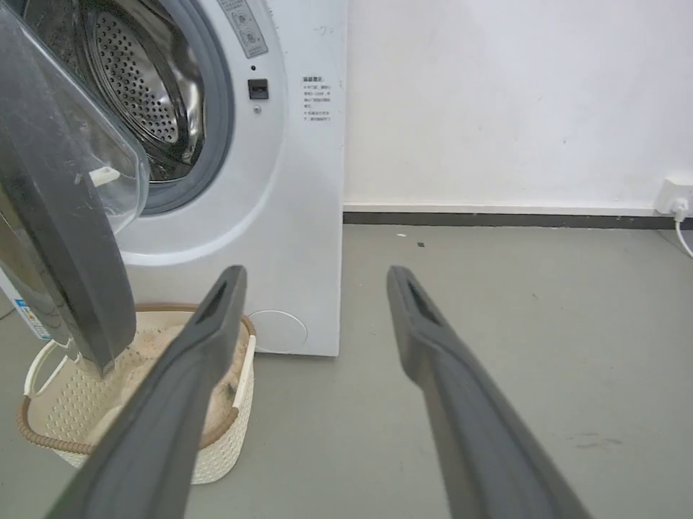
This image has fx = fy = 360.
- Looking at this photo, what's the depth of the wall socket at (675, 193)?
- Roughly 38.5 inches
- Let me know the depth of point (313, 187).
- Roughly 17.6 inches
- From the camera, how far is point (634, 253)?
- Roughly 38.8 inches
- Roughly how far is the wall socket at (675, 193) from point (502, 21) in the actual scene?
- Roughly 25.8 inches
- Work out how far point (254, 496) is from the camera's viewpoint.
- Roughly 19.0 inches
- From the camera, how far is point (502, 21)?
- Roughly 30.6 inches
- Depth ordering question: point (152, 35) in front of point (230, 438) relative to the camera? Write 1 for yes and 0 for no.
- 0
- Depth reading at point (624, 369)?
- Roughly 27.1 inches
